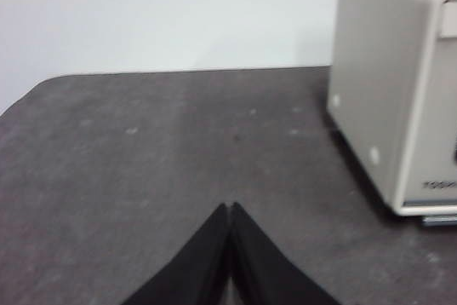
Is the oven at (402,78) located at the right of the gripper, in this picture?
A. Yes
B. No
A
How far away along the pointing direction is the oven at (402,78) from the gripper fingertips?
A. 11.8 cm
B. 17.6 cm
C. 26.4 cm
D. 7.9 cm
B
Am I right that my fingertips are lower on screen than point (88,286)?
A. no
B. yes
A
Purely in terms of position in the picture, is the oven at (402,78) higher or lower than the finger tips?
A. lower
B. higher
B
